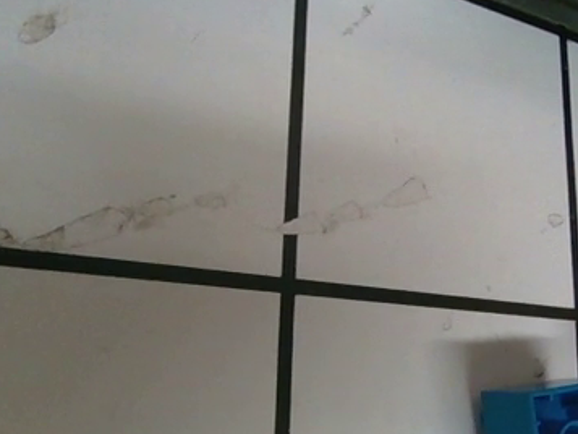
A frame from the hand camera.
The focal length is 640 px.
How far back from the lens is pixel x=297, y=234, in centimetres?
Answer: 16.2 centimetres
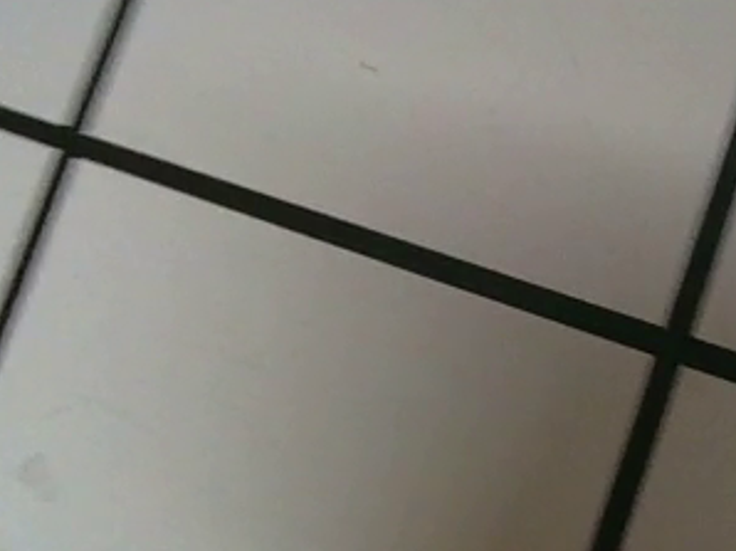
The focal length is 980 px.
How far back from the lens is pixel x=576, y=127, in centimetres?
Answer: 13.5 centimetres
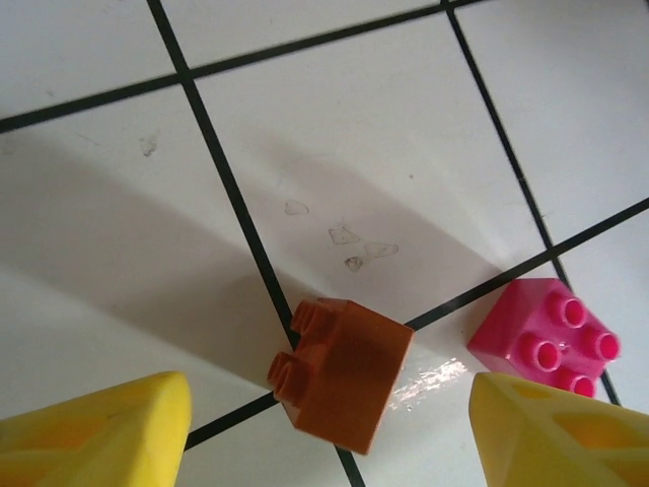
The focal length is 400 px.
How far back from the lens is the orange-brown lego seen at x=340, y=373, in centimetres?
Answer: 9.3 centimetres
